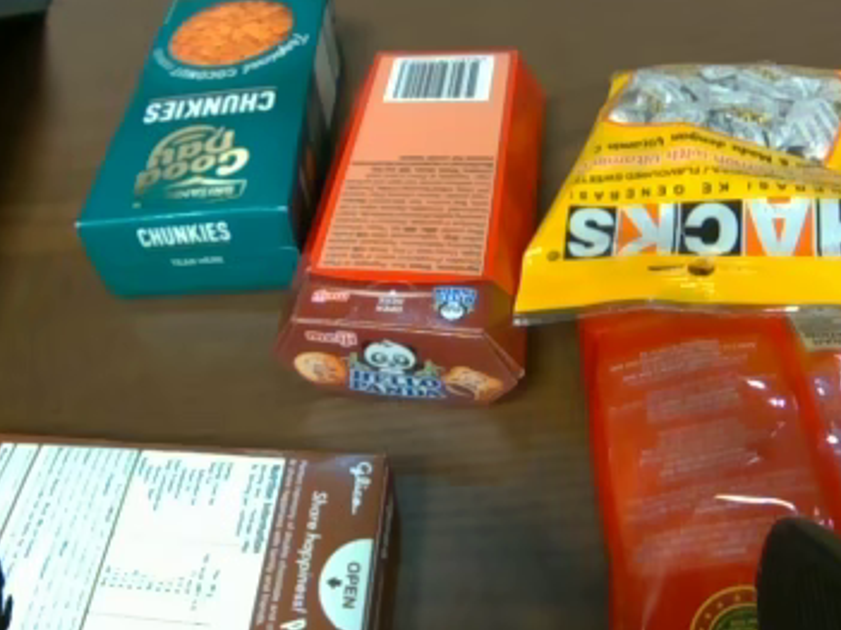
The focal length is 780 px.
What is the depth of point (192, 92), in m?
0.315
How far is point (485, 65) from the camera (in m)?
0.299
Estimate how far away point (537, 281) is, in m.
0.242
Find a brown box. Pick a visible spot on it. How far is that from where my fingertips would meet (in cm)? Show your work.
Where the fingertips would meet: pixel (365, 586), depth ~ 9.5 cm
Brown box: pixel (398, 319), depth ~ 23.4 cm
Ahead = object depth - fingertip depth = 23.4 - 9.5 = 13.9 cm
Right of the fingertips ~ 1.0 cm
Down from the fingertips ~ -2.9 cm
Total distance = sqrt(ahead**2 + right**2 + down**2) = sqrt(13.9**2 + 1.0**2 + (-2.9)**2) = 14.2 cm
